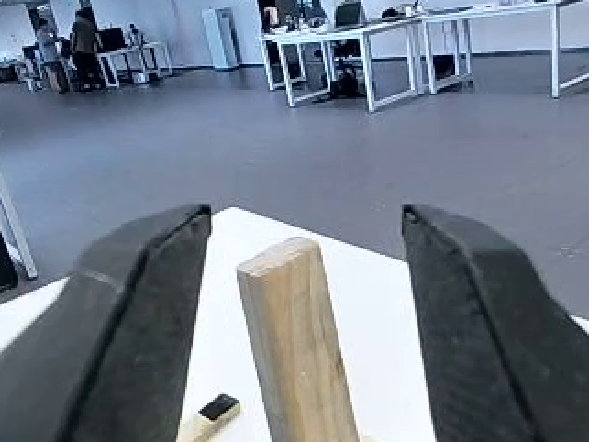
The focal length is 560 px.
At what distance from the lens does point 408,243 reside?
0.09 m

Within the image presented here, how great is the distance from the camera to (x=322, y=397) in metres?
0.16

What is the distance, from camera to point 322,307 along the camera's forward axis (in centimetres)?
15.5

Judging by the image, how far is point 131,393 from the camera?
7.0cm

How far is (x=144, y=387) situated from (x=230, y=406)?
439 mm

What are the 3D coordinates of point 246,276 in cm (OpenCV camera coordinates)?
(-1.2, 1.4, 14.7)

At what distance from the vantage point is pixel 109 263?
0.07 metres

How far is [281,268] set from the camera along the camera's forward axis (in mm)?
144

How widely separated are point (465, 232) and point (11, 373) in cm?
5.9

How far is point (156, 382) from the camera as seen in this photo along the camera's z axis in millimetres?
78

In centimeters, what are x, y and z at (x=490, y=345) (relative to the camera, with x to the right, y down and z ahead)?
(2.2, 1.4, 6.3)

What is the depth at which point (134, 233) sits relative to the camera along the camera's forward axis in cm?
8.1

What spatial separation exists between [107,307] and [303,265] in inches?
3.11

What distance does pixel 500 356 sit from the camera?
0.06 m

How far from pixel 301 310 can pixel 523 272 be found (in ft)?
0.28

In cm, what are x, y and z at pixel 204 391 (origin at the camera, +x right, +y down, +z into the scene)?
(-8.2, 15.6, 52.5)

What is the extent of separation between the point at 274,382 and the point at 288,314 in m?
0.02
